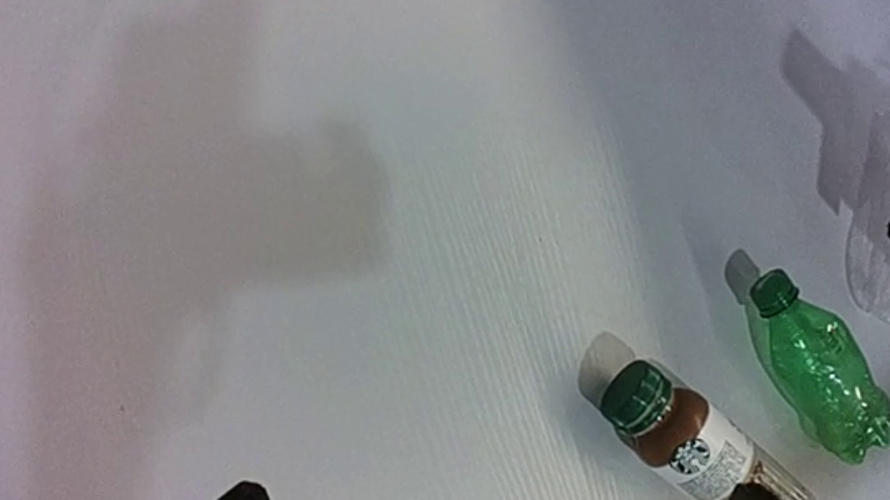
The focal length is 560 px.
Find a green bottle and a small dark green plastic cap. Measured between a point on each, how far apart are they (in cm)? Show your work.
Green bottle: at (809, 355), depth ≈ 33.4 cm
Small dark green plastic cap: at (638, 396), depth ≈ 29.3 cm
Offset across the image ≈ 13.4 cm
Depth offset = 33.4 − 29.3 = 4.1 cm
Total distance = √(offset across the image² + depth offset²) = √(13.4² + 4.1²) = 14.0 cm
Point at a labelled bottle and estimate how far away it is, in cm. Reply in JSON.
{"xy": [671, 426], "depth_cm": 28.8}
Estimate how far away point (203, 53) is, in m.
0.307
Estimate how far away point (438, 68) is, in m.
0.350
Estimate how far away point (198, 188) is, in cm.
29.0
